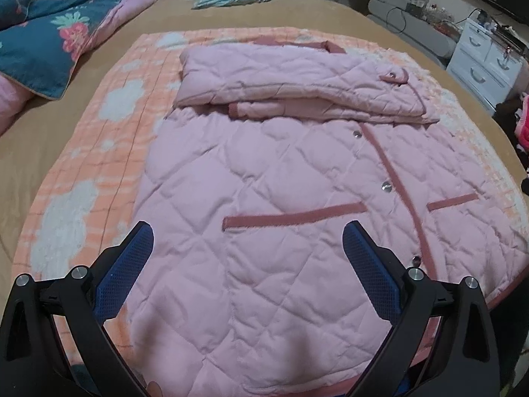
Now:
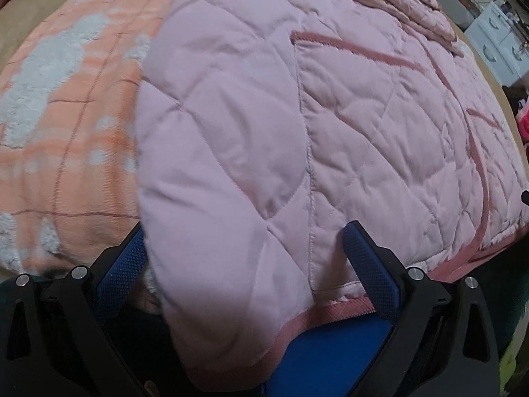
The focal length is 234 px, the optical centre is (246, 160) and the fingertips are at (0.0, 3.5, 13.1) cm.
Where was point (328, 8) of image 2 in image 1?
[268, 162]
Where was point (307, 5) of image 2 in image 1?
[245, 172]
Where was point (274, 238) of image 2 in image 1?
[210, 364]
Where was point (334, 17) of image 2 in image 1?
[268, 180]
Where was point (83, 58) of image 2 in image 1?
[86, 234]
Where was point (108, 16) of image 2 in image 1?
[97, 186]
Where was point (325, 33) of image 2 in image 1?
[252, 211]
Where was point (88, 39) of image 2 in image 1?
[86, 211]
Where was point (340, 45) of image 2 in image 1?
[263, 222]
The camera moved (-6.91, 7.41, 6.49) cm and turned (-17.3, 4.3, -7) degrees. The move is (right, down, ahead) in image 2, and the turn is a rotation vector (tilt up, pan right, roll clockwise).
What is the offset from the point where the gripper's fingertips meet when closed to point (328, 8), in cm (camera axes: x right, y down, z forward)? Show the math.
In image 1: (268, 162)
Lens distortion: too large to triangulate
Estimated depth ≈ 17.5 cm
Right of the camera ≈ 7.7 cm
Down from the camera ≈ -14.2 cm
Offset = (right, down, depth) - fingertips = (7.7, -14.2, 17.5) - (0.0, 3.5, 13.1) = (7.7, -17.7, 4.4) cm
Between the fingers? no
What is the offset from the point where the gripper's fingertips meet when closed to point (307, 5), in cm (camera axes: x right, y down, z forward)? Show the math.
In image 1: (245, 172)
Lens distortion: too large to triangulate
Estimated depth ≈ 16.8 cm
Right of the camera ≈ 5.4 cm
Down from the camera ≈ -13.7 cm
Offset = (right, down, depth) - fingertips = (5.4, -13.7, 16.8) - (0.0, 3.5, 13.1) = (5.4, -17.2, 3.7) cm
Between the fingers? no
